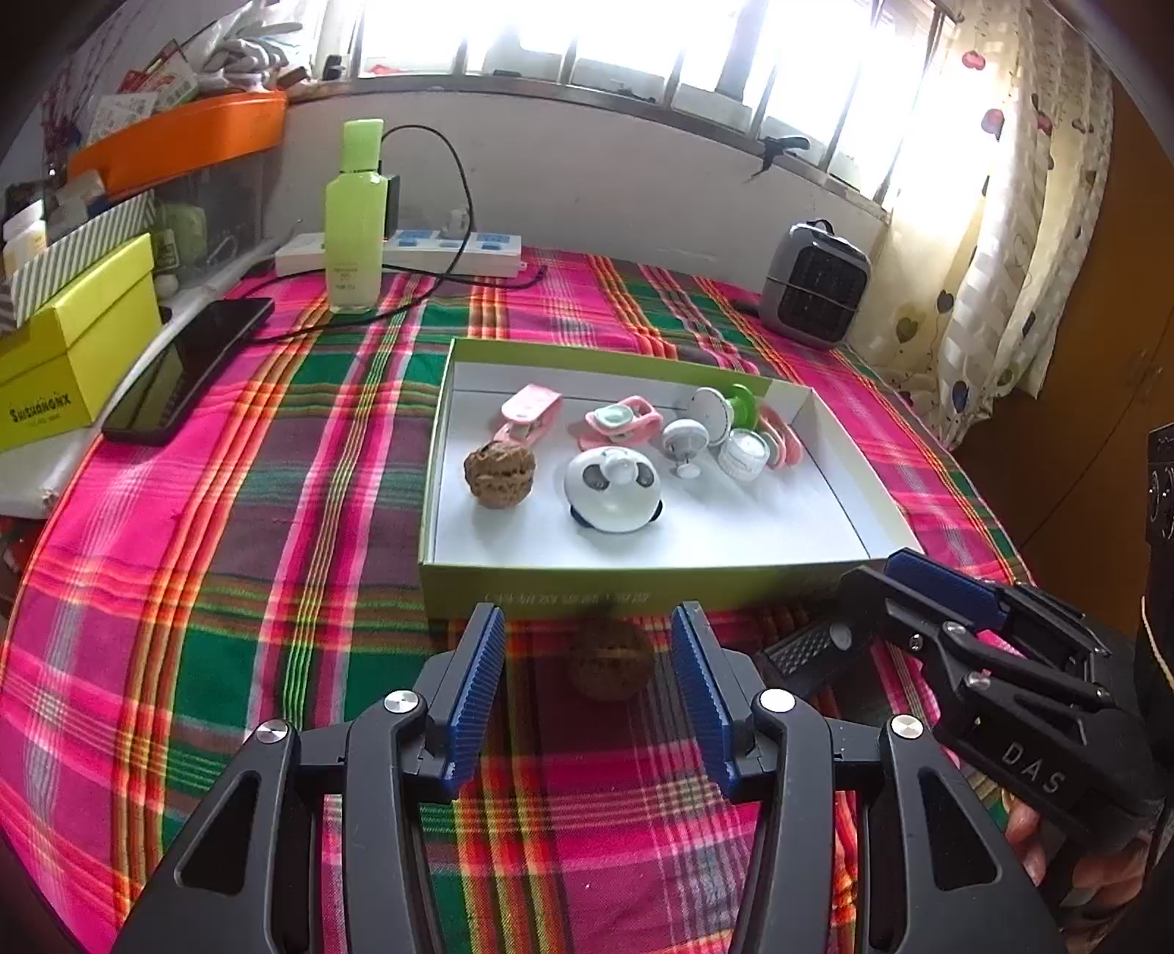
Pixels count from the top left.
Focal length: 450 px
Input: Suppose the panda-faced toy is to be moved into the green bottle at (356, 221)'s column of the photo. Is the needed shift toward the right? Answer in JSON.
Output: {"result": "no"}
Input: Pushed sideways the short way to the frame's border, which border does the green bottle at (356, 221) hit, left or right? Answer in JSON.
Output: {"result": "left"}
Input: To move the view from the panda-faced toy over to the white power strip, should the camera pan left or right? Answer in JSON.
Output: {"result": "left"}
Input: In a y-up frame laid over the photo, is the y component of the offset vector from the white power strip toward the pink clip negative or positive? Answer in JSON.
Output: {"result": "negative"}
